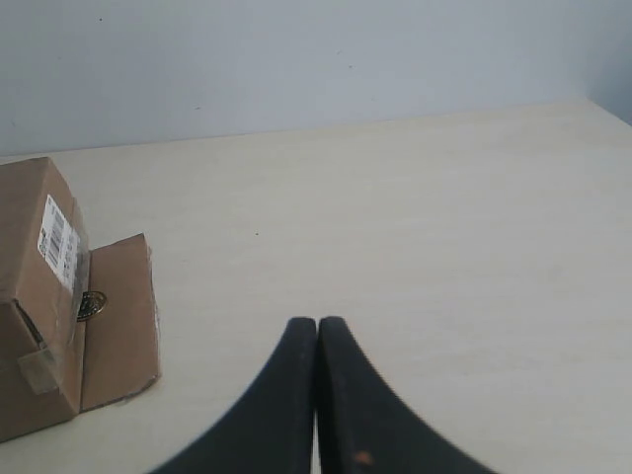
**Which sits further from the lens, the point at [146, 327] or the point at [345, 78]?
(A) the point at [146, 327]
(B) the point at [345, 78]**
B

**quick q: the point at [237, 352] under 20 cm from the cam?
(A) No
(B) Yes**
A

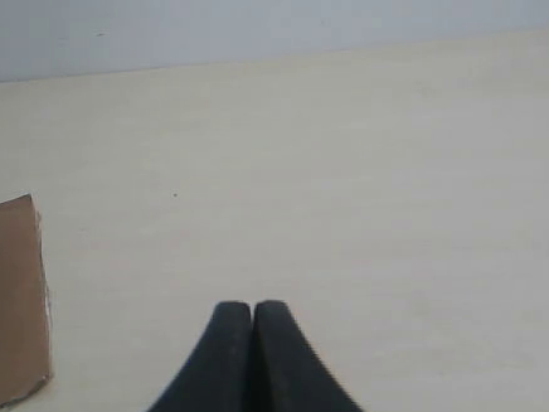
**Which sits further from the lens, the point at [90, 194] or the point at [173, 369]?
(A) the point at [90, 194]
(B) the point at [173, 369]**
A

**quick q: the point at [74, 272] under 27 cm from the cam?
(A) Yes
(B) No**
B

